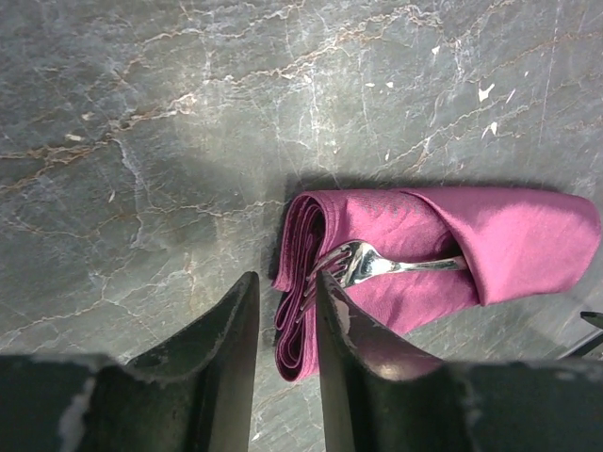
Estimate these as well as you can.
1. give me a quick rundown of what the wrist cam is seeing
A folded magenta cloth lies on a dark grey stone-look surface, with a metal fork resting on it and partly tucked under a fold. Two black gripper fingers come in from the bottom edge, close to the left end of the cloth. Part of a thin dark object also shows at the right edge.
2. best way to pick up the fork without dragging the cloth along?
Grip the exposed handle, lift gently
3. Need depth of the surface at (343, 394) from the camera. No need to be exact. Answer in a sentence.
The surface at (343, 394) sits 70 millimeters from the camera.
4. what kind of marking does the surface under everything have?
It has irregular pale and brownish veins running across it, like marble.
